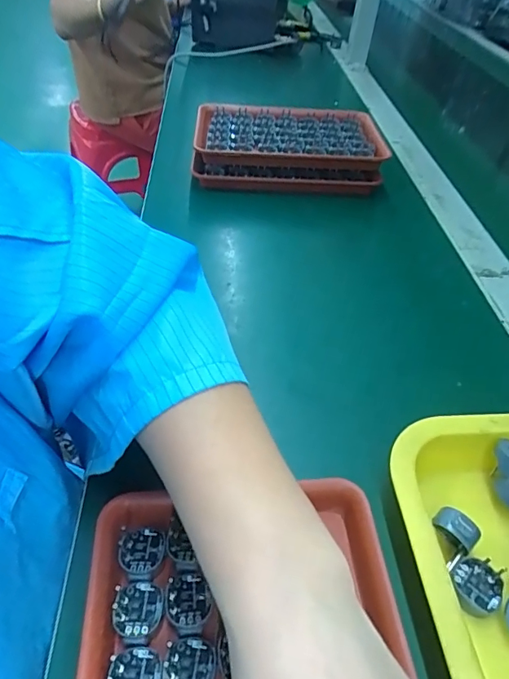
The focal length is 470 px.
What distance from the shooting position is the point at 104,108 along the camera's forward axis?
1401 mm

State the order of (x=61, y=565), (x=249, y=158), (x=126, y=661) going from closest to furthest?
(x=126, y=661)
(x=61, y=565)
(x=249, y=158)

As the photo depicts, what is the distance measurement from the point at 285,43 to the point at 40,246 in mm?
1198

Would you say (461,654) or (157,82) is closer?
(461,654)

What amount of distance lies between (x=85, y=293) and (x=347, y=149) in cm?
52.0

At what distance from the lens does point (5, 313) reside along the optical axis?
18.7cm

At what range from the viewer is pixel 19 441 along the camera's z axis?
236mm

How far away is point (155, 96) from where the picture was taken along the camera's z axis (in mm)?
1315

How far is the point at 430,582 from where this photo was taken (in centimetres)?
24.1

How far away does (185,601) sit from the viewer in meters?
0.25

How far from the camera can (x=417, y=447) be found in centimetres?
29.9

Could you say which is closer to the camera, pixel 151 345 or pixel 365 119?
pixel 151 345

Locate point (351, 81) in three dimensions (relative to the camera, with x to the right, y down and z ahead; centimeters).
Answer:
(22.4, -59.5, 109.3)

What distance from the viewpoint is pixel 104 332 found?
0.20m

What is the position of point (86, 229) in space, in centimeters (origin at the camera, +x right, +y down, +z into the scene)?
(-7.5, -4.9, 21.3)

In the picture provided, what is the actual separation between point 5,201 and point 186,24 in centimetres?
123.2

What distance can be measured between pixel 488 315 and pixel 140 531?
378 millimetres

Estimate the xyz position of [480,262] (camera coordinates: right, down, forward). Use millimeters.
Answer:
(244, -83, 512)

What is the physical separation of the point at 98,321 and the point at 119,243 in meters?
0.04

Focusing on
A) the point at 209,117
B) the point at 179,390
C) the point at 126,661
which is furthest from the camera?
the point at 209,117

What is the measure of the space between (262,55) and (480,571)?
113.0cm

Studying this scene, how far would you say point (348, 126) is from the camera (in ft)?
2.17

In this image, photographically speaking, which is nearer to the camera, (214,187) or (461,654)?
(461,654)
